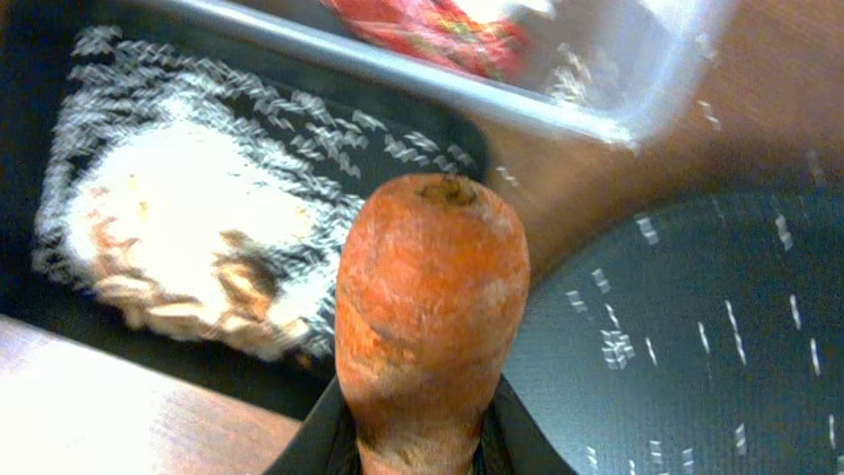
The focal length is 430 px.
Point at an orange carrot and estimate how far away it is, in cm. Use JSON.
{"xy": [435, 264], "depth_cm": 6.3}
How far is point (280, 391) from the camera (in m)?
0.27
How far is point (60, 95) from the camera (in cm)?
26.0
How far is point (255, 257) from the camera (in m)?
0.26
